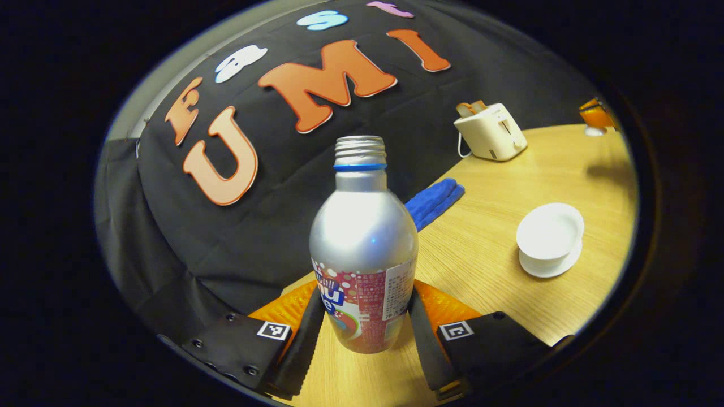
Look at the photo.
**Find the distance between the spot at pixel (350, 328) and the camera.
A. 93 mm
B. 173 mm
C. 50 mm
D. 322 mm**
A.

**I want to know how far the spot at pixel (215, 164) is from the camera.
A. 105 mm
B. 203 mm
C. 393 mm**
C.

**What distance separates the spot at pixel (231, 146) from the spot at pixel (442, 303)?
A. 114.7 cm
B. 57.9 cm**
B.

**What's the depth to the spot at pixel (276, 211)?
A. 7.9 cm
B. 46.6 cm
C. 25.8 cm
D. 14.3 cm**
B.

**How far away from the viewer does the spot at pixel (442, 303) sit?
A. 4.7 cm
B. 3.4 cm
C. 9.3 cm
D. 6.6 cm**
C.

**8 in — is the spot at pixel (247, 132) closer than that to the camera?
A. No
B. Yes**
A.

